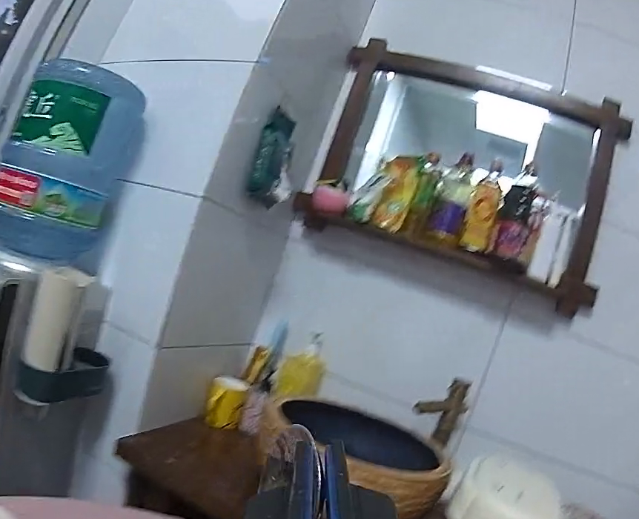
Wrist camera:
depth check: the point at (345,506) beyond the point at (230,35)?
nope

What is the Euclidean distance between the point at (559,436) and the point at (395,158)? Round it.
79 centimeters

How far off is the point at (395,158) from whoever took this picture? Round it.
110 centimeters

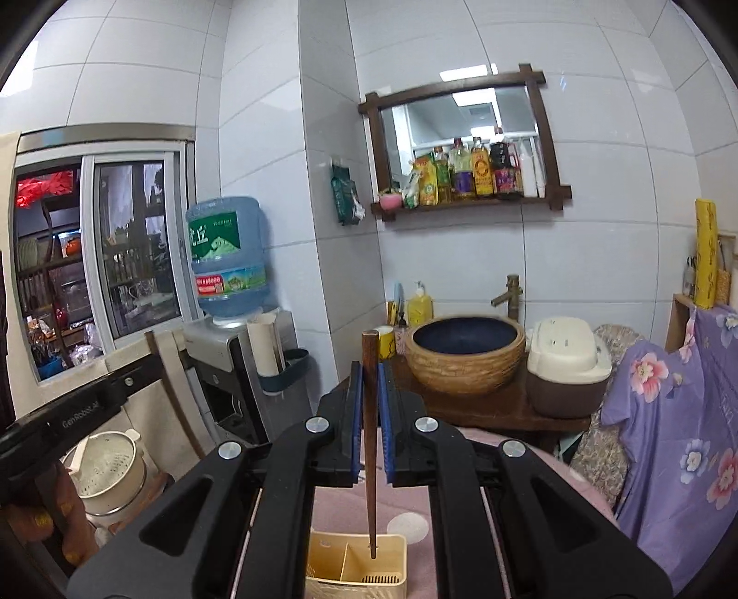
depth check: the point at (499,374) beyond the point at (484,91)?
nope

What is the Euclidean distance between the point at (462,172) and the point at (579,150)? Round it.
48 centimeters

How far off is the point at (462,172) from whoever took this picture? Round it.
87 centimeters

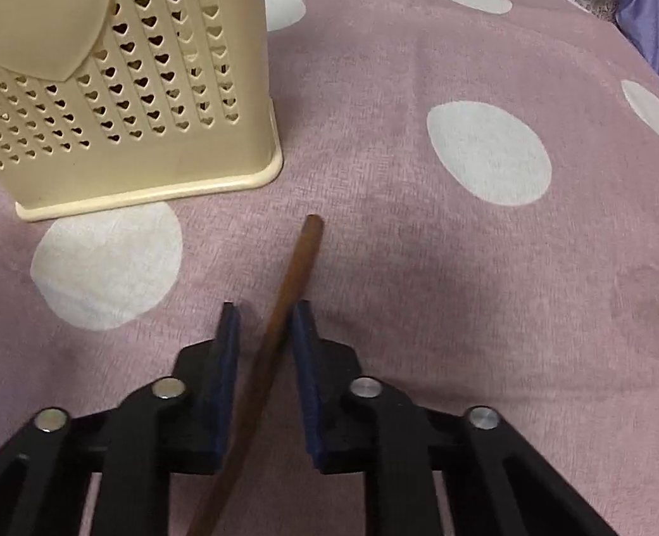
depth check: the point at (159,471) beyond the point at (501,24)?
nope

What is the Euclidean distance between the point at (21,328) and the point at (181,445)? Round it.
11 centimeters

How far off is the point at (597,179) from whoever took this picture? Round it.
17 centimeters

